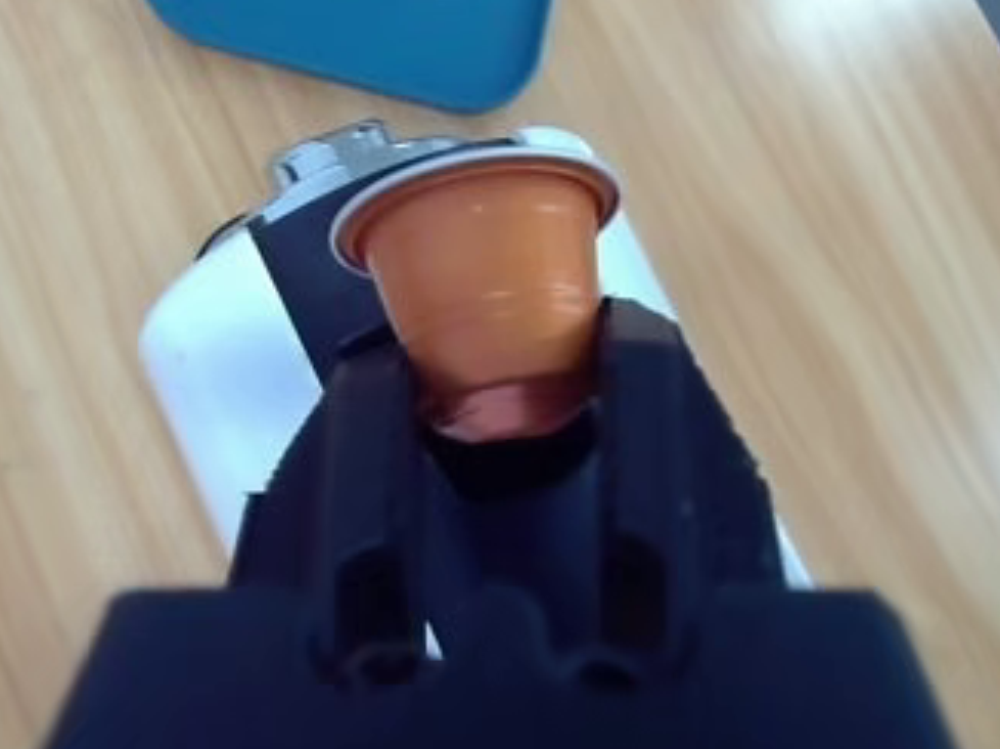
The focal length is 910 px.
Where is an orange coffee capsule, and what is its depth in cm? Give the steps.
Location: (476, 240)
Edge pixels: (473, 148), (473, 440)
Span in the image = 440 - 148 = 292 px
Actual span ≈ 3.3 cm
Depth = focal length × actual span / span in the image = 910 × 3.3 / 292 = 10.3 cm
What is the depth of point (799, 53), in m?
0.43
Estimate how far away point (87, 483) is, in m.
0.34
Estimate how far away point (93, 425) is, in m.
0.34
